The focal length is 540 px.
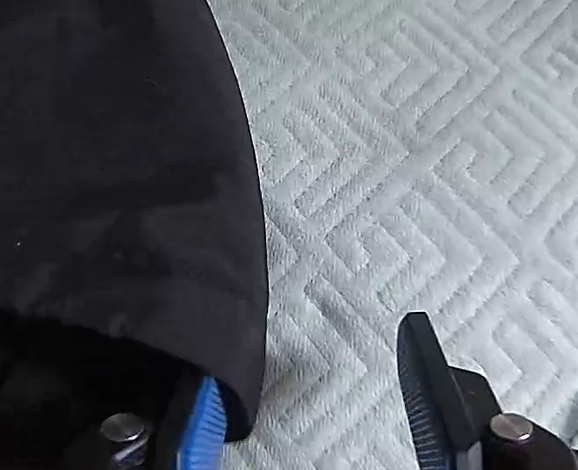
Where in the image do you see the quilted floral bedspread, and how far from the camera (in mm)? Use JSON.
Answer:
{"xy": [544, 148], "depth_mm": 152}

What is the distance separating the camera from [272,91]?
0.177m

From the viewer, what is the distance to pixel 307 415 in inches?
5.74

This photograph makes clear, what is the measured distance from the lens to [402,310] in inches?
5.85

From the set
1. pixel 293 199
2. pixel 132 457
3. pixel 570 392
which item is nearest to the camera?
pixel 132 457

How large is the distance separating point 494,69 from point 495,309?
0.256 feet

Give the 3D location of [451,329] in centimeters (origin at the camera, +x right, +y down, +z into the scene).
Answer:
(4.5, 2.7, 14.4)

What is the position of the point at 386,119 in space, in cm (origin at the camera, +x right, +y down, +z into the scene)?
(3.1, -3.6, 16.6)

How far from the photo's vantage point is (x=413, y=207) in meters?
0.156

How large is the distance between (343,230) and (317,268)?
0.013 m

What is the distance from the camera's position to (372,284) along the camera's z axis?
6.00 inches

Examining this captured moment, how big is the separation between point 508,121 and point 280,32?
0.085 metres

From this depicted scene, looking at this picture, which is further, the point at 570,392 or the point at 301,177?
the point at 301,177

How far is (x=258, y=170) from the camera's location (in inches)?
6.67

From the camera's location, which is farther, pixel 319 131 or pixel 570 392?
pixel 319 131

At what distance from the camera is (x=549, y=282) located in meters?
0.141

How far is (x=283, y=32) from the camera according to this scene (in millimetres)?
183

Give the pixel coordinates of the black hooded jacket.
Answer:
(16,129)
